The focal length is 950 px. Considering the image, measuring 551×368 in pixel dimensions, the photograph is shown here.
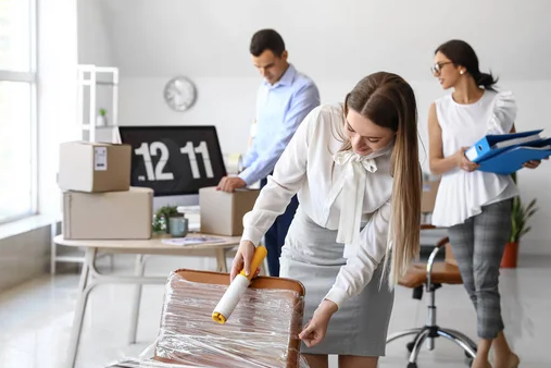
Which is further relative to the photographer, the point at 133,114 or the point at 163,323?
the point at 133,114

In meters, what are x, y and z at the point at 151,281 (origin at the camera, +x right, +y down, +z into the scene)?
(-0.52, 0.40, 3.96)

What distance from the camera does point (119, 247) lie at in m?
3.73

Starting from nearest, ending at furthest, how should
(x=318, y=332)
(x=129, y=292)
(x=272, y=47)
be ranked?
(x=318, y=332), (x=272, y=47), (x=129, y=292)

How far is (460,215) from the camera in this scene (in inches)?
150

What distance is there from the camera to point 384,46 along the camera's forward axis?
301 inches

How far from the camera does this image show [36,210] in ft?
23.3

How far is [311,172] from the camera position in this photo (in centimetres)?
254

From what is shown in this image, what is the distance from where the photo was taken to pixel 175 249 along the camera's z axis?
12.7 ft

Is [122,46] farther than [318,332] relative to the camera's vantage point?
Yes

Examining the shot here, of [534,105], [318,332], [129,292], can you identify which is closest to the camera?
[318,332]

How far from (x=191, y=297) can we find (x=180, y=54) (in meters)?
5.72

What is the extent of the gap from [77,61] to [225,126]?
1.59 m

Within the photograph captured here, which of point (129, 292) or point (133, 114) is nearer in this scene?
point (129, 292)

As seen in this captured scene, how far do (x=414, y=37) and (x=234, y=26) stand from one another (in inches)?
57.1

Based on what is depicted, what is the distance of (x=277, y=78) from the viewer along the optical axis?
4.59 m

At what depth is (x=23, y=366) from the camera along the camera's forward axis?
443 cm

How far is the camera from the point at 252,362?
92.0 inches

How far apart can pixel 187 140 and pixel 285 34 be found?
3.49 meters

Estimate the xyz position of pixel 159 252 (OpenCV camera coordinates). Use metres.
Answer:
(-0.48, 0.28, 3.92)

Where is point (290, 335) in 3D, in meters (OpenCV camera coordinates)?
(0.04, 0.37, 2.31)

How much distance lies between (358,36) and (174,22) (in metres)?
1.49

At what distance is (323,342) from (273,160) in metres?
1.93
